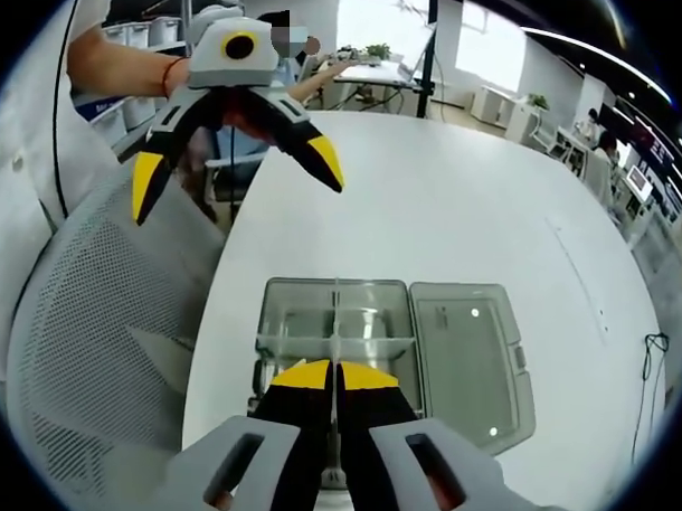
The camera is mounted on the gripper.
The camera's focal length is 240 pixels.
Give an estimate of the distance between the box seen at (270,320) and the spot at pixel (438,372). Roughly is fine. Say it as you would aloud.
fourteen centimetres

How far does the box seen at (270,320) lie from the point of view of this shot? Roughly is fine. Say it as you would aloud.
eighteen centimetres

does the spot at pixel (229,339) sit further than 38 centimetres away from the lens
no

